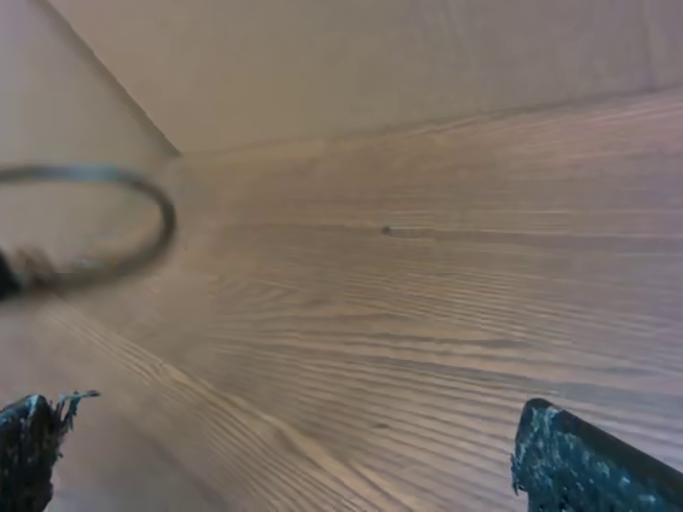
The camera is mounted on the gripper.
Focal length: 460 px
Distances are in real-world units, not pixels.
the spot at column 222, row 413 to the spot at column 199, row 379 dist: 6.3 cm
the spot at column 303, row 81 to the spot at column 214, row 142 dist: 31.1 cm
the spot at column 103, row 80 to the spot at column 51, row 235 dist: 33.5 cm
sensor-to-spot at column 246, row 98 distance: 69.6 cm
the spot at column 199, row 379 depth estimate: 46.5 cm
